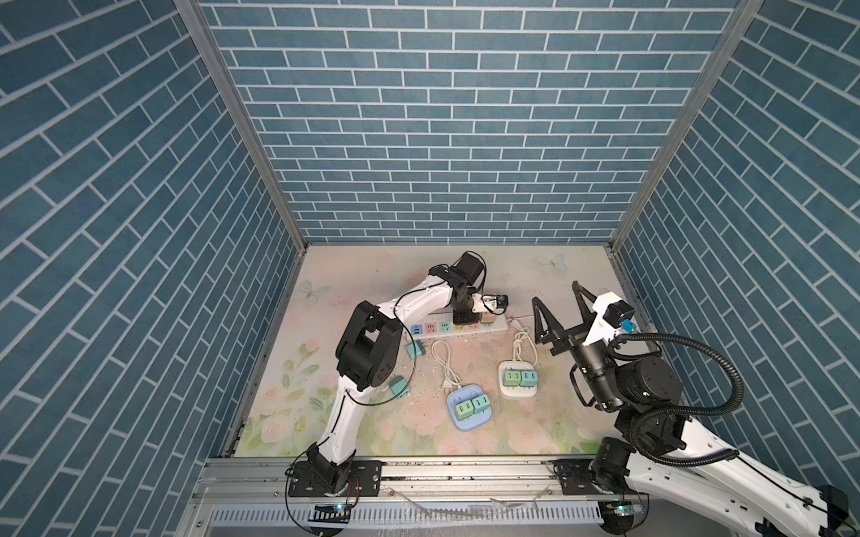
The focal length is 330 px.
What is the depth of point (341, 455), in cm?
63.2
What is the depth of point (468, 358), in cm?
94.8
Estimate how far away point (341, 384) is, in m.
0.595
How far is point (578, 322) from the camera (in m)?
1.025
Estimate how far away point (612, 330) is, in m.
0.486
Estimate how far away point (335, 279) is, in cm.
112.9
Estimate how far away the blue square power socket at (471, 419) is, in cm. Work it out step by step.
Edge pixels: (450, 421), (492, 417)
Actual size ≈ 10.5 cm
Size in the image = √((492 - 450)² + (421 - 417)²) = 42 px
Distance from the camera = focal length × actual size / size in the image = 330 × 10.5 / 42 = 82.5 cm
